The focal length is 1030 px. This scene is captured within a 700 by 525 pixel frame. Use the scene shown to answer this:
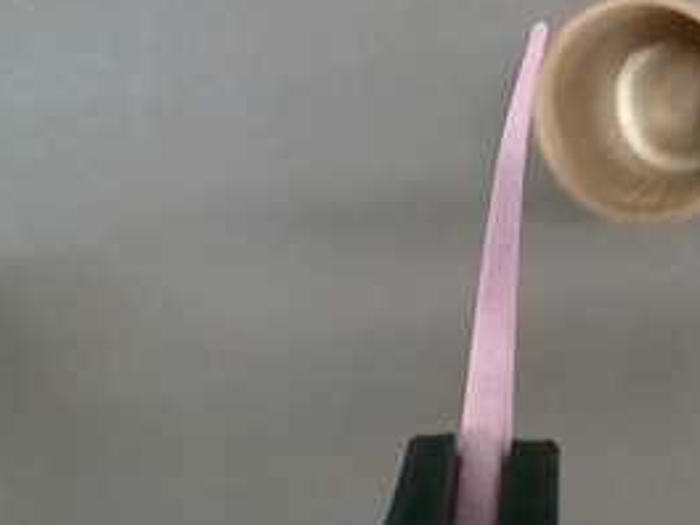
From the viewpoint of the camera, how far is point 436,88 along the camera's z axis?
1.665ft

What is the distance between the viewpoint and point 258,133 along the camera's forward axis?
55.5 cm

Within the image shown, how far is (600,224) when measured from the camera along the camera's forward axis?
48.4cm

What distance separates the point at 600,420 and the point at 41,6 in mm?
380

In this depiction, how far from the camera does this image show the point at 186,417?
1.989ft

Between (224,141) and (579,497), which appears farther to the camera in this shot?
(224,141)

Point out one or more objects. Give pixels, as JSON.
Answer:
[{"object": "stick", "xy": [505, 250]}]

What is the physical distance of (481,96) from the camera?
0.498 m

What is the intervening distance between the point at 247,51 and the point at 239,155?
5.5 cm

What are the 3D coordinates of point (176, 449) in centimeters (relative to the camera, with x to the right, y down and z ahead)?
(-9.2, 10.1, 61.3)

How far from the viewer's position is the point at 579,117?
39.9cm

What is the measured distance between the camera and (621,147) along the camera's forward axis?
442 mm

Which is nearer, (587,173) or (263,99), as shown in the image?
(587,173)

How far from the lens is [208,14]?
0.555 m

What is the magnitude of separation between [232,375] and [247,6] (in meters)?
0.198

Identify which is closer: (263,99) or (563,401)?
(563,401)

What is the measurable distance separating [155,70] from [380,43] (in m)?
0.133

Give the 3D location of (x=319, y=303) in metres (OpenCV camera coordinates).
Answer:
(-0.014, 0.020, 0.558)
